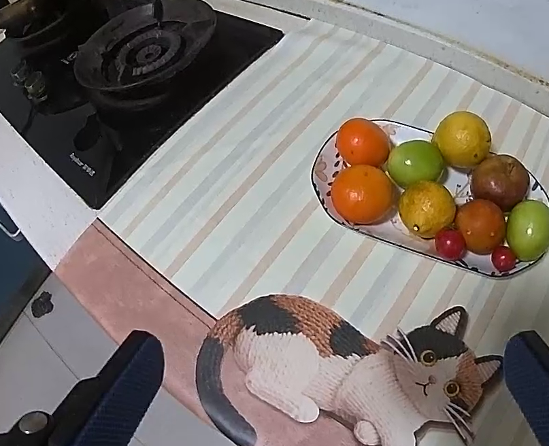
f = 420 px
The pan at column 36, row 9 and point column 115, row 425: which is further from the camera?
The pan at column 36, row 9.
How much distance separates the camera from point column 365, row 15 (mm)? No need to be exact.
~573 mm.
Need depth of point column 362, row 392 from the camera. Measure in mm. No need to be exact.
~364 mm.
